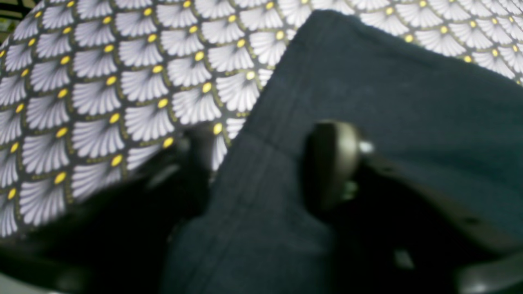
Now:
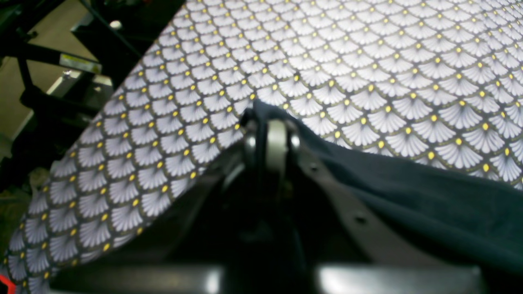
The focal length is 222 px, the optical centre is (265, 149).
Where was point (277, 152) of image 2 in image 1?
moved
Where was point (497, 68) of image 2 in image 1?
out of view
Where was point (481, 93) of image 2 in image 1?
out of view
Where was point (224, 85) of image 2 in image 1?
[125, 103]
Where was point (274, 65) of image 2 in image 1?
[229, 79]
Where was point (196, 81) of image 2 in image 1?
[77, 80]
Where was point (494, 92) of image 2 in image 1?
out of view
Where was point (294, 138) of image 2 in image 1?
moved
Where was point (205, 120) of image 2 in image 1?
[61, 176]
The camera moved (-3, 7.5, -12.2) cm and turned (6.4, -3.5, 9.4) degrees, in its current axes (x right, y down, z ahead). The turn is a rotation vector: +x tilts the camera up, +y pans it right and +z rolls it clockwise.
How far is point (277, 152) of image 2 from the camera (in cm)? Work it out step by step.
Same point in image 1: it moved, so can't triangulate
Estimated depth ≈ 9.7 cm
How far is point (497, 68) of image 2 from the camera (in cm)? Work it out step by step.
Same point in image 1: out of view, so can't triangulate
Estimated depth ≈ 21.7 cm
